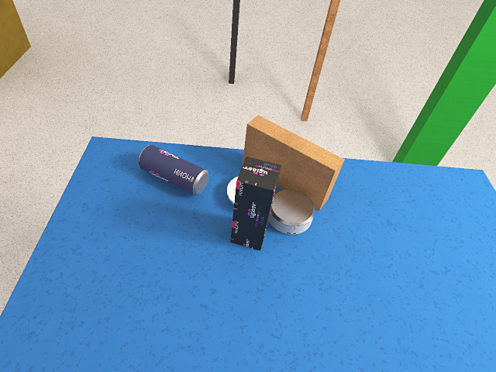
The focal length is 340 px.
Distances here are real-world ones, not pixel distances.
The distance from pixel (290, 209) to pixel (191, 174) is 19.2 centimetres.
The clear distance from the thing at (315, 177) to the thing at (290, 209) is 0.8 centimetres.
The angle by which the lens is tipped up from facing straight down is 42 degrees.
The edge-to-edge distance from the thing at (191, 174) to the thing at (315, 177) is 8.7 centimetres.
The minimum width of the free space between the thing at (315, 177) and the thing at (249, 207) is 9.6 centimetres.
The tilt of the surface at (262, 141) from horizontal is 90 degrees.
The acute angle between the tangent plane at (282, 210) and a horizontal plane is 0 degrees.
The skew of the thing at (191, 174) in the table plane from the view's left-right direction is 28 degrees.
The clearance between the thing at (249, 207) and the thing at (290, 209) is 0.7 centimetres.
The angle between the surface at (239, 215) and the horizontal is 90 degrees.
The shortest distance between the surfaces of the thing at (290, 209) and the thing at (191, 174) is 12.8 centimetres.
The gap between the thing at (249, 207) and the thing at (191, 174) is 9.2 centimetres.
